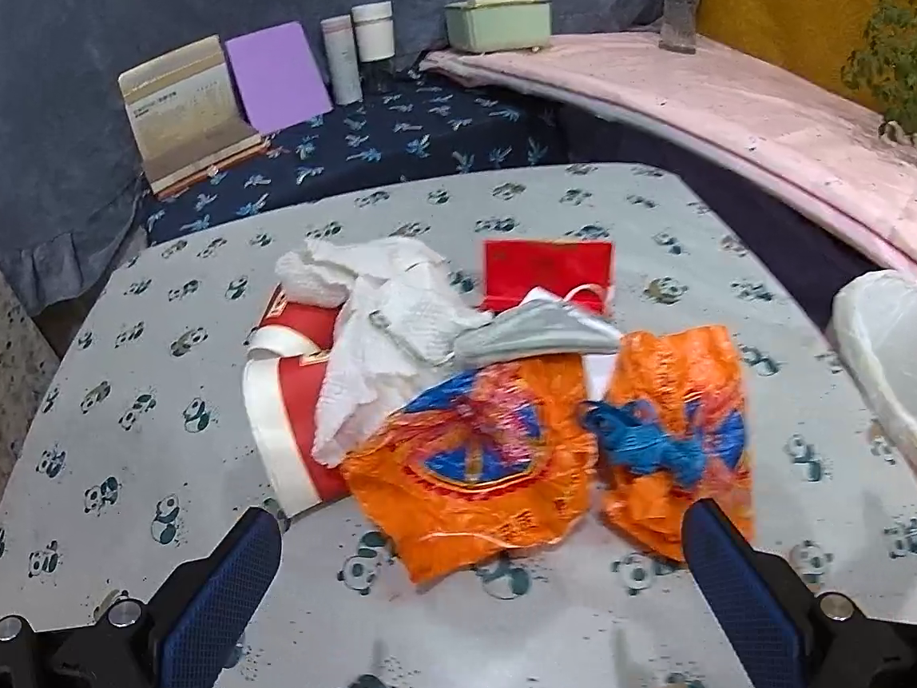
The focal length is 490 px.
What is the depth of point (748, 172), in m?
0.473
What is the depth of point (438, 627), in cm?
20.4
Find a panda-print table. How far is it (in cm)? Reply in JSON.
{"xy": [476, 659], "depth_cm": 19.2}
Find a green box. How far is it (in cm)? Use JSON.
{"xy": [500, 24], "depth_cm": 79.1}
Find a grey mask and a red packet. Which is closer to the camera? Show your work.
Grey mask: pixel (540, 332), depth ≈ 27.3 cm
Red packet: pixel (548, 272), depth ≈ 34.0 cm
Depths: 27.3 < 34.0
Answer: grey mask
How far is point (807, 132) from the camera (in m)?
0.555
